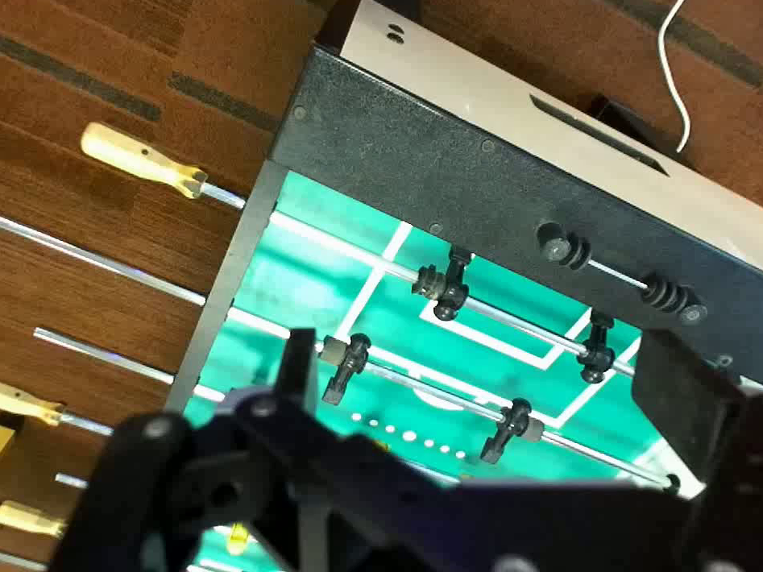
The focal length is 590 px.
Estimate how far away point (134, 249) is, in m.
2.08
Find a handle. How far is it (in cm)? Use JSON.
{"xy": [110, 146], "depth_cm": 62.6}
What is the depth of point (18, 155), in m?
1.91
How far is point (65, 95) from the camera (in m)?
1.77
